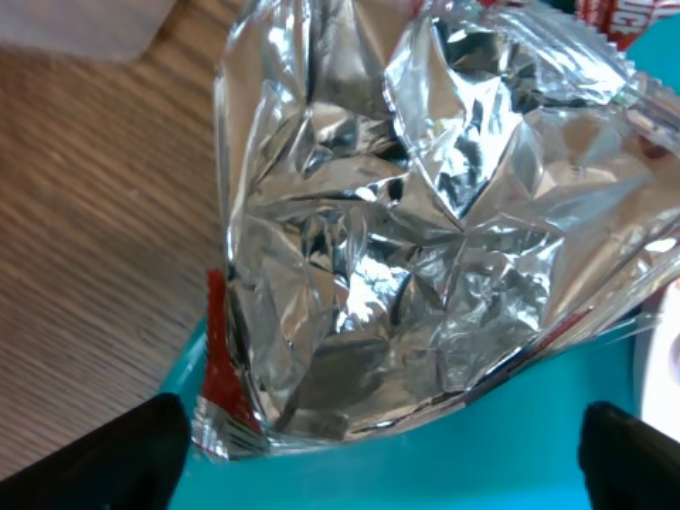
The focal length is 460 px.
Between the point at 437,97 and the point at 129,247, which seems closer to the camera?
the point at 437,97

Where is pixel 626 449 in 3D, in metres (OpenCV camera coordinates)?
(0.049, 0.034, 0.074)

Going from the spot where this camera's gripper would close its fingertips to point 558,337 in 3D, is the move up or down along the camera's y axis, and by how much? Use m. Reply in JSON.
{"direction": "up", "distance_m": 0.017}

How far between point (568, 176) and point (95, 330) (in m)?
0.130

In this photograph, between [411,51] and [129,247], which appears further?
[129,247]

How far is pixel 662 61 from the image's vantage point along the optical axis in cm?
10.1

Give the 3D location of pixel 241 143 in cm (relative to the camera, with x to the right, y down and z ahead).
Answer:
(-1.8, -2.1, 8.8)

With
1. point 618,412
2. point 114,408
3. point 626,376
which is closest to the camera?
point 618,412

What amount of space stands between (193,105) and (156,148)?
0.049ft

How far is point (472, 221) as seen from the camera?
8.6cm

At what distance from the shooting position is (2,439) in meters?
0.149

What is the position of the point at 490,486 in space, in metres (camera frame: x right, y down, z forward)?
(0.045, 0.069, 0.133)

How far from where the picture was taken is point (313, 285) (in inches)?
3.55

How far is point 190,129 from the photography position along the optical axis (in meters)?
0.121

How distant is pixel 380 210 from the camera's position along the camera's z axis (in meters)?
0.087

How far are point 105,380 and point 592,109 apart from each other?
0.145m

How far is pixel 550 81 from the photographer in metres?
0.082

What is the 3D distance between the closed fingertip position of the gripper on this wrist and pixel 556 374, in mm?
59

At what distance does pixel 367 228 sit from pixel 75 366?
104 mm

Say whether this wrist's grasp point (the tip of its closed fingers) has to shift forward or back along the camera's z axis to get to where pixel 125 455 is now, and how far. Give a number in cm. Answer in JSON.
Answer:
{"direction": "back", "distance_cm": 1.8}

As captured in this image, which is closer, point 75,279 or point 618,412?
point 618,412

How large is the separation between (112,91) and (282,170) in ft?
0.204

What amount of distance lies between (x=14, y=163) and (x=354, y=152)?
0.096 meters

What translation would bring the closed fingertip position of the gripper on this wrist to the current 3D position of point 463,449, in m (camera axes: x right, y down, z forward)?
(0.028, 0.023, 0.036)

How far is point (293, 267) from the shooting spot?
0.090 metres

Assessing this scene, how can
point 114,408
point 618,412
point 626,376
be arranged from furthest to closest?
1. point 114,408
2. point 626,376
3. point 618,412

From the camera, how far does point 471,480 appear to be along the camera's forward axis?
0.438 ft
